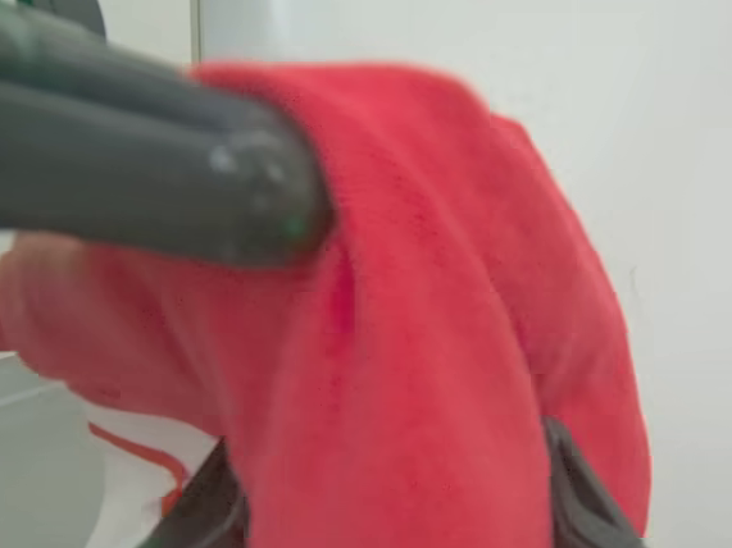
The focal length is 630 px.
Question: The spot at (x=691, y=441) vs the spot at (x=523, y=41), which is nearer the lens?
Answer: The spot at (x=691, y=441).

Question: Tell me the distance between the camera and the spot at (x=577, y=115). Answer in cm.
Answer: 65.5 centimetres.

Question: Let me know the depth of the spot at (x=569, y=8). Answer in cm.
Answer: 64.7 centimetres.

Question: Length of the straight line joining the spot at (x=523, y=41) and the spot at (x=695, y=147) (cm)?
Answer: 22.5 centimetres.

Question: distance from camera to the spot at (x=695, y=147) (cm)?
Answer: 55.8 centimetres.

